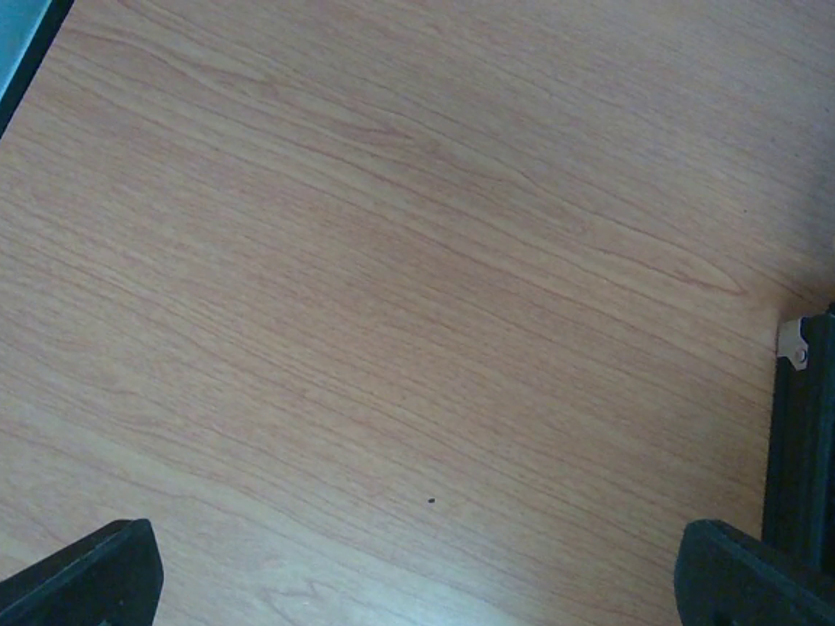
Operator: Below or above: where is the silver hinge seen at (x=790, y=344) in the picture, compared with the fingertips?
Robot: The silver hinge seen at (x=790, y=344) appears above the fingertips in the picture.
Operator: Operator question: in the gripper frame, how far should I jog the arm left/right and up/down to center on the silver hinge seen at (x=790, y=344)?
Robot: Right: 6 inches and down: 1 inch.
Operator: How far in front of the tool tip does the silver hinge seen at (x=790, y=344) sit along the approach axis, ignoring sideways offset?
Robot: 6 inches.
